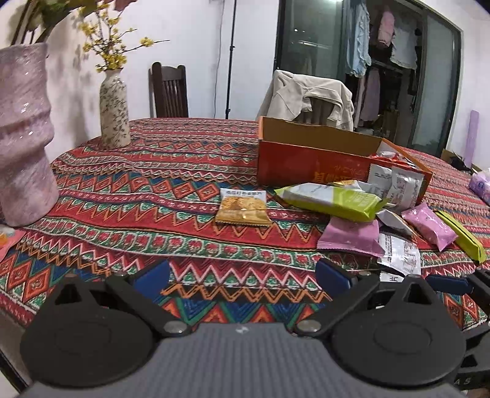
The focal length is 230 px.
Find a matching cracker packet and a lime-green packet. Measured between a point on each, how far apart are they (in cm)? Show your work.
Matching cracker packet: at (243, 207), depth ≈ 27.3 cm
Lime-green packet: at (331, 199), depth ≈ 25.5 cm
Difference in the image plane ≈ 10.3 cm
Depth difference = 27.3 - 25.5 = 1.8 cm
Total distance = √(difference in the image plane² + depth difference²) = √(10.3² + 1.8²) = 10.5 cm
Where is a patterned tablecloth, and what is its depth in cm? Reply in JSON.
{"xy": [159, 196], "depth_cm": 29.1}
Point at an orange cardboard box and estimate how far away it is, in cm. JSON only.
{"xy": [306, 159], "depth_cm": 32.0}
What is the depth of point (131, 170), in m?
0.34
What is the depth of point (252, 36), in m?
1.56
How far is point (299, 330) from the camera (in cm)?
5.8
